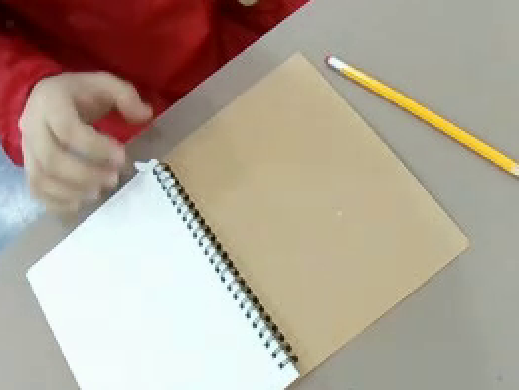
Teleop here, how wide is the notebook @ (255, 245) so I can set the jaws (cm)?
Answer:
Somewhere near 28.1 cm.
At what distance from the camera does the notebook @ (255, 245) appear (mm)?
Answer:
Approximately 495 mm.
